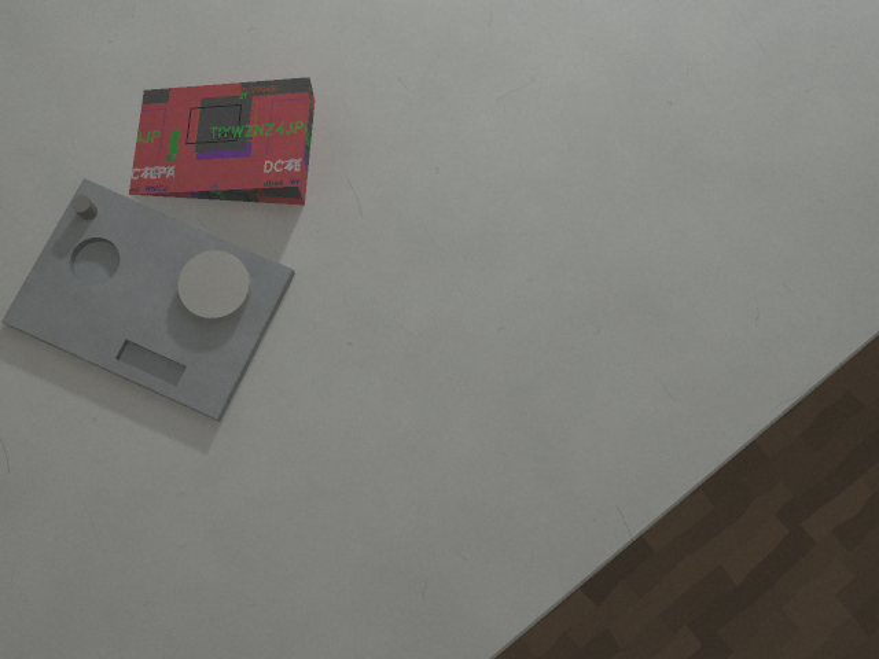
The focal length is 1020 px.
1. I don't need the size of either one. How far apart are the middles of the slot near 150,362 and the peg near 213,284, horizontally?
approximately 61 millimeters
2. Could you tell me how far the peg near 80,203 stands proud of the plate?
approximately 15 millimeters
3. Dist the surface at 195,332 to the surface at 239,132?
approximately 133 millimeters
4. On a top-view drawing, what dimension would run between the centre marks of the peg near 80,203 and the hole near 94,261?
approximately 34 millimeters
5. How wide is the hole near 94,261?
approximately 32 millimeters
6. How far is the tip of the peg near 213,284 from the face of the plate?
approximately 10 millimeters
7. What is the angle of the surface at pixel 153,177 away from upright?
approximately 74 degrees
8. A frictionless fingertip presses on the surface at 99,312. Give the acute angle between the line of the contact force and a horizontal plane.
approximately 90 degrees
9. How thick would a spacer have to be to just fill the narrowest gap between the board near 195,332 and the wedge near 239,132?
approximately 4 millimeters
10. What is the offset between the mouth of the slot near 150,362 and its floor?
approximately 7 millimeters
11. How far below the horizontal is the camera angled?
approximately 76 degrees
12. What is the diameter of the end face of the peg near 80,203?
approximately 12 millimeters
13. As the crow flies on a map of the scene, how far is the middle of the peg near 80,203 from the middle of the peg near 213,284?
approximately 99 millimeters
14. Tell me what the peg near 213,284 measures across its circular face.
approximately 44 millimeters
